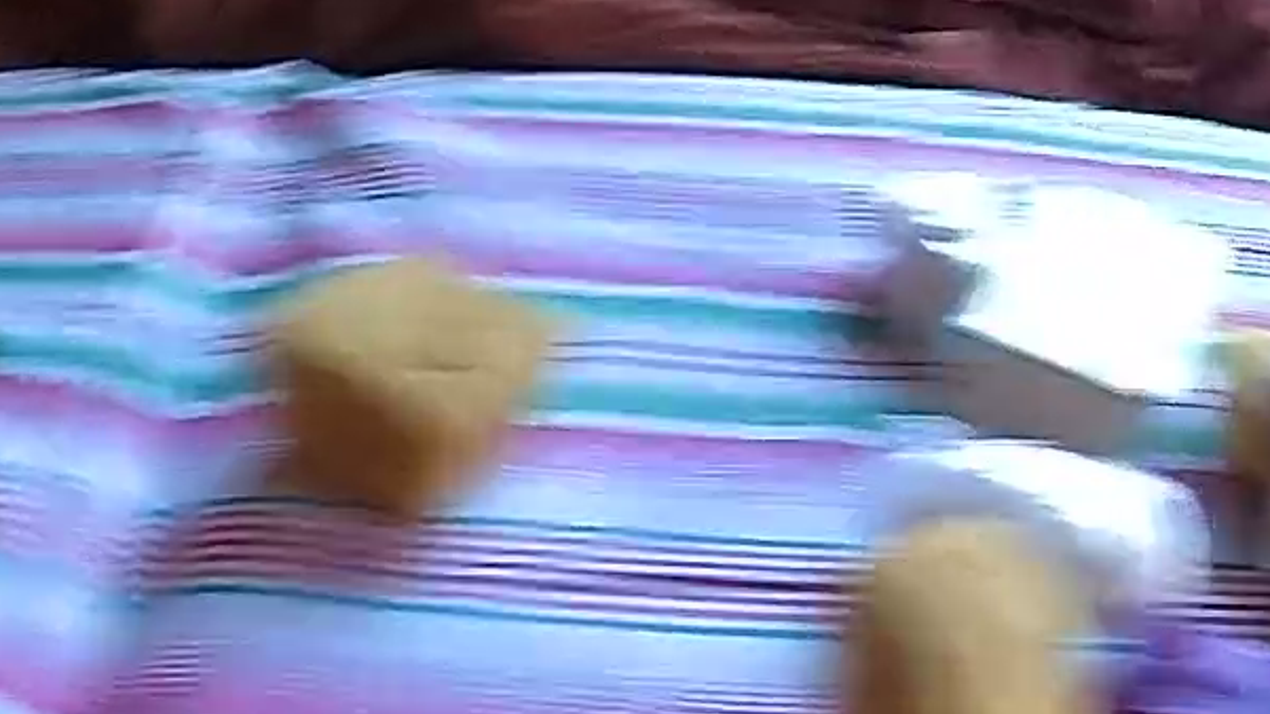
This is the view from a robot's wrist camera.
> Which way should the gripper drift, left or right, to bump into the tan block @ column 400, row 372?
left
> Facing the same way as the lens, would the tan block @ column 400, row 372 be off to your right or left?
left
